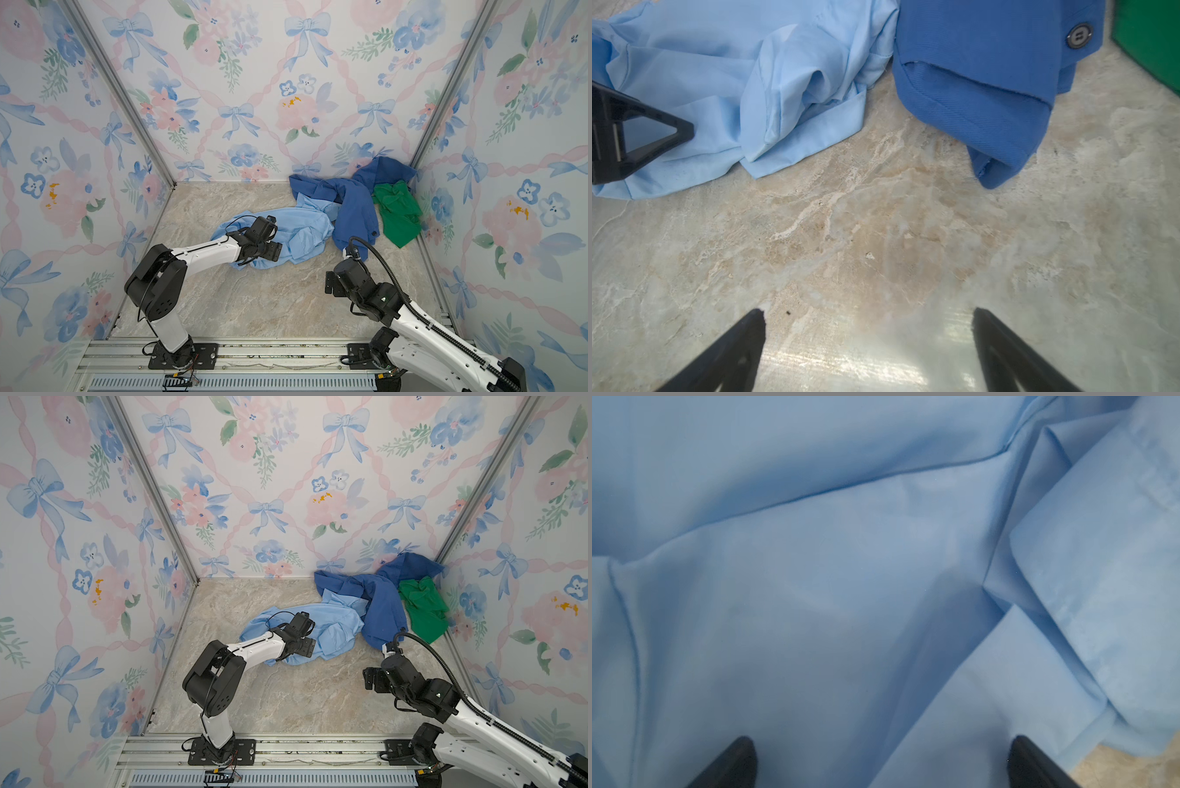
Alignment to the pale cloth at (833, 533), two components please: lateral and vertical. Round it. Say it as you would aloud.

left by one inch; up by two inches

How far must I push the gripper forward so the fingertips line up with the pale cloth at (833, 533)? Round it. Say it as you would aloud.

two inches

